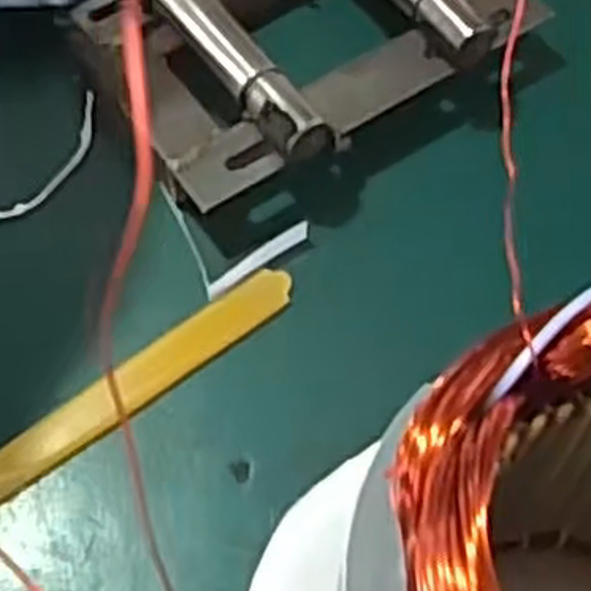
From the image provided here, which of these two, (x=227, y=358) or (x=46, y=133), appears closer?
(x=227, y=358)

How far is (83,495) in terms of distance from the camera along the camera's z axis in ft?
1.43

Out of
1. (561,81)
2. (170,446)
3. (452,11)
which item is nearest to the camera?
(170,446)

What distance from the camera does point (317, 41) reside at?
21.89 inches

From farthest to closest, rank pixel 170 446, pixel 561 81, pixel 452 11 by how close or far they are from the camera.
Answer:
pixel 561 81
pixel 452 11
pixel 170 446

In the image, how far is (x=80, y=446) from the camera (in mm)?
445

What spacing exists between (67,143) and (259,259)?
0.371 ft

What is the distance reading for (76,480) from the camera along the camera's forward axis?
1.443ft

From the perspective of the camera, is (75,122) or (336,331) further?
(75,122)

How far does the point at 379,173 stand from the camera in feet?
1.67

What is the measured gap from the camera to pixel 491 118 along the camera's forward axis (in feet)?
1.71

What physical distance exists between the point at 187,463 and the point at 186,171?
123mm

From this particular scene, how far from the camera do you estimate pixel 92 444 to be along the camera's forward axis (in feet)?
1.46

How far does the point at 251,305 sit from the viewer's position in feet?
1.54

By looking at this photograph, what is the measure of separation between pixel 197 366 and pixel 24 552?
99 mm

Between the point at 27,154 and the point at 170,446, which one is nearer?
the point at 170,446

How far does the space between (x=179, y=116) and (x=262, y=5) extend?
10.7 centimetres

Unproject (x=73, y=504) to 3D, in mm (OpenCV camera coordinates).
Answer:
(-87, 82, 435)

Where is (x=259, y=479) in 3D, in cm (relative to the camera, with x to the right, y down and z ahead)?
(-1.5, 7.3, 44.1)

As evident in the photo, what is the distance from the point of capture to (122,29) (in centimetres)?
52.0

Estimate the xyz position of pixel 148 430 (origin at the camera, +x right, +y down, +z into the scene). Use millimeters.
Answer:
(-60, 54, 449)

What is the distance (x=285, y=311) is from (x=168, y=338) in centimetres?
5.1

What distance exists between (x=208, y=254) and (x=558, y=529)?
0.19m
